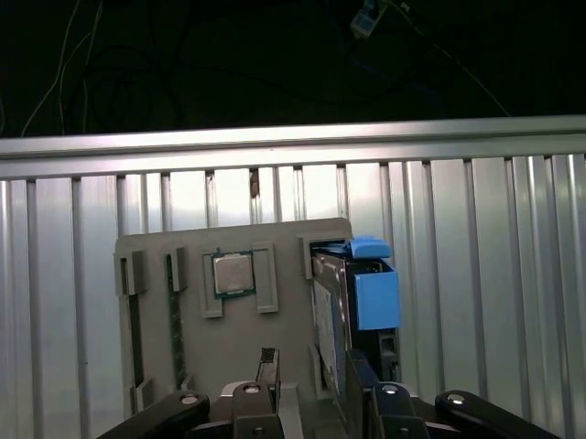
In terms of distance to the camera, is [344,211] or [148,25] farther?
[148,25]

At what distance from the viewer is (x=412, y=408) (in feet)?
0.305

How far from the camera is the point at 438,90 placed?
1.123 metres

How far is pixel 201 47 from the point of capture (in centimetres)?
110.2

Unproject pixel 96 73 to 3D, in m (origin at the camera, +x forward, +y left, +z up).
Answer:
(1.092, 0.599, 0.460)

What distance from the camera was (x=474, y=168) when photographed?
0.336 meters

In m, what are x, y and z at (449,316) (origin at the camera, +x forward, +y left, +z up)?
(0.330, -0.143, -0.085)

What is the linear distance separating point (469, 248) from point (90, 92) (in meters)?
1.164

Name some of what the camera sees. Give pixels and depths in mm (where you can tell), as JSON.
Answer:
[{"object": "smooth blue plastic rail", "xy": [375, 296], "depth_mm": 167}, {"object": "grey moulded holder", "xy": [239, 347], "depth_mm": 313}, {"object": "square processor chip", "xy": [233, 273], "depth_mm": 306}, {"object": "ribbed aluminium bench", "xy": [74, 275], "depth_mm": 318}, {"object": "disk", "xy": [331, 303]}]

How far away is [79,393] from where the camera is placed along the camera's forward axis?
314 millimetres

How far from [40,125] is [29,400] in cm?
106.9

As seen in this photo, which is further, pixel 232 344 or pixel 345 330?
pixel 232 344

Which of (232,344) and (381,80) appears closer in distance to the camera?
(232,344)

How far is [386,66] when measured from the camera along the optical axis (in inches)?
44.34

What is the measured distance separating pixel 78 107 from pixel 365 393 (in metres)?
1.255

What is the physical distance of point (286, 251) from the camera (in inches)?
12.50

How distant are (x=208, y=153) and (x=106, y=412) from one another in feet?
0.806

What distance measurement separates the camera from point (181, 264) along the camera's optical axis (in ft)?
0.987
